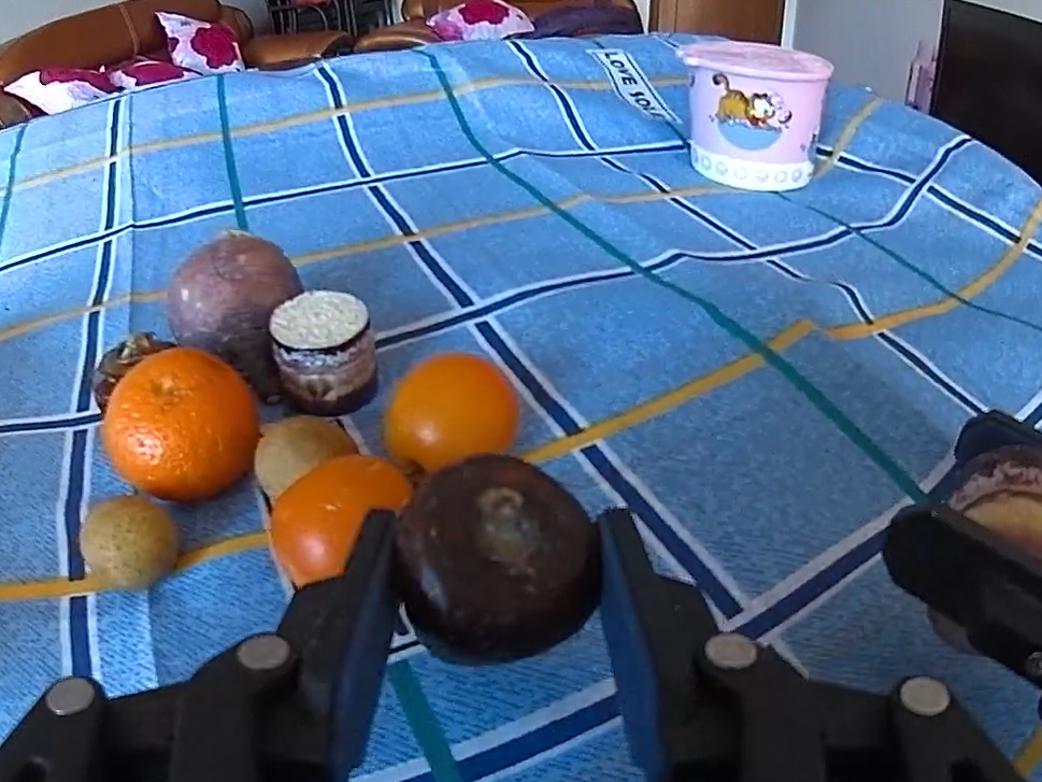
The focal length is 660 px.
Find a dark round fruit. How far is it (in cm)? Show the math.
Location: (495, 545)
Opposite edges: (397, 558), (598, 558)
Size in pixels = 598 − 397 = 201 px
True size ≈ 3.4 cm
Distance = focal length × true size / size in pixels = 660 × 3.4 / 201 = 11.2 cm
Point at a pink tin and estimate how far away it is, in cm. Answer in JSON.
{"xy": [758, 99], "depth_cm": 35.2}
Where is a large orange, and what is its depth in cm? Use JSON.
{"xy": [179, 420], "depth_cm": 16.2}
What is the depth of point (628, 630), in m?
0.09
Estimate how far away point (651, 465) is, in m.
0.19
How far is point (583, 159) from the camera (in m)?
0.41
